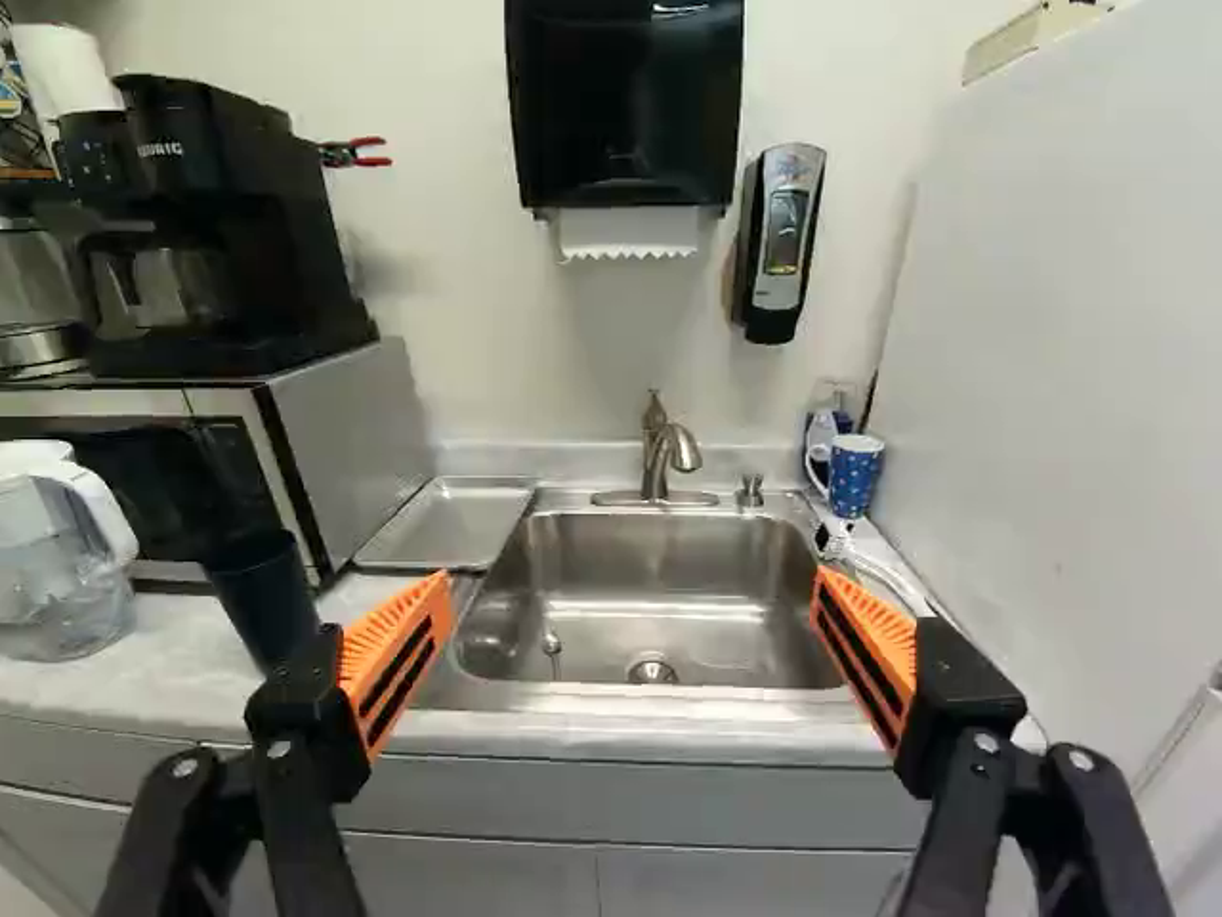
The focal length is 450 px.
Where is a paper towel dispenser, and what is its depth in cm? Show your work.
Position in the image: (625, 86)
Edge pixels: (512, 105), (739, 105)
Apparent size = 739 - 512 = 227 px
Real size ≈ 26.2 cm
Distance from the camera = focal length · real size / apparent size = 450 · 26.2 / 227 = 51.9 cm
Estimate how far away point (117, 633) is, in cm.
55.0
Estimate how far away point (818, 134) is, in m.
0.675
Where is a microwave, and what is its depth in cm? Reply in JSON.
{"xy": [316, 449], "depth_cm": 57.4}
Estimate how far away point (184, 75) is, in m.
0.672
